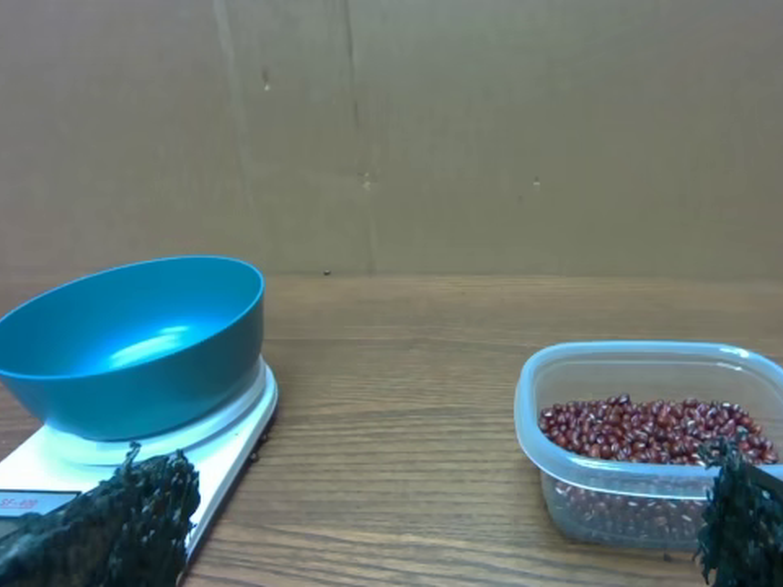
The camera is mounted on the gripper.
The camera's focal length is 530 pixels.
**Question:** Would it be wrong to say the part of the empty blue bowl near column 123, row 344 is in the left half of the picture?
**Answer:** No.

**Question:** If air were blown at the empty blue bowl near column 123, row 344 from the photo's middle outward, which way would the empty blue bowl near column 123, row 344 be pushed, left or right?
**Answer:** Left.

